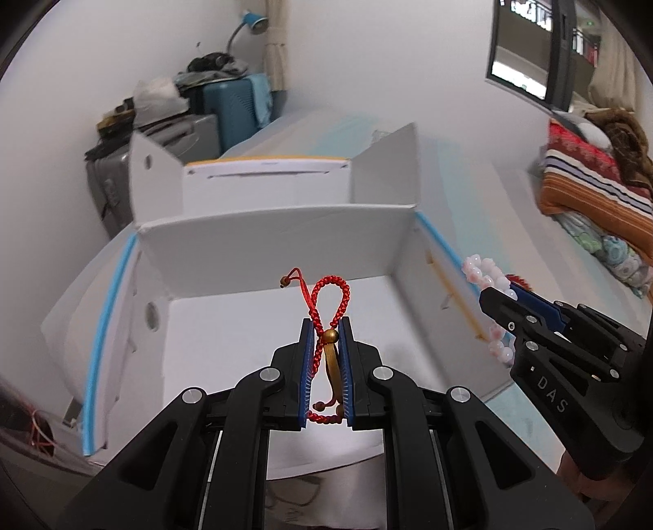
**Determine whether the open white cardboard box @ [261, 231] is positioned at a distance of less than 400 millimeters from the camera.**
Yep.

**What is the depth value of the surface at [272, 238] (millimeters)? No need to be exact. Digits only.**
275

**How far is the surface at [209, 95] from where the picture was taken (millimeters)? No need to be exact. Digits only.**
684

**hey which is further back, the surface at [379, 297] or the surface at [487, 134]**
surface at [487, 134]

**Determine whether the surface at [181, 341] is located at a distance greater than 400 millimeters from the camera.**
Nope.

